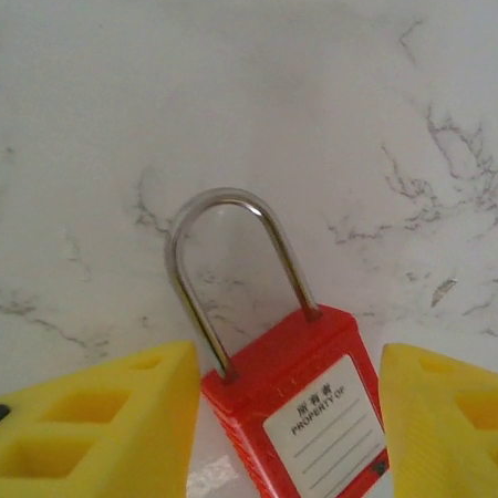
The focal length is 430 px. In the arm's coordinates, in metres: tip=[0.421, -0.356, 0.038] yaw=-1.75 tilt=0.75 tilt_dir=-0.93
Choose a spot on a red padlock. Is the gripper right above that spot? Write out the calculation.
Red padlock: at (304, 421)
Where the gripper would land: (278, 359)
Error right in the image ≈ 0.007 m
Error up in the image ≈ -0.015 m
Image right, in the arm's axes = (cos(yaw), sin(yaw)) = (cos(-1.75), sin(-1.75)) = (-0.178, -0.984)
Image up, in the arm's axes = (-sin(yaw), cos(yaw)) = (0.984, -0.178)
Move = error right × image right + error up × image up = 0.007 × (-0.178, -0.984) + (-0.015) × (0.984, -0.178) = (-0.016, -0.004) m
Target = tip + move = (0.421, -0.356) + (-0.016, -0.004) = (0.405, -0.360) m
Distance to move = √((-0.016)² + (-0.004)²) = 0.016 m
Lined up (within 0.02 m)? 0.016 < 0.02, so yes
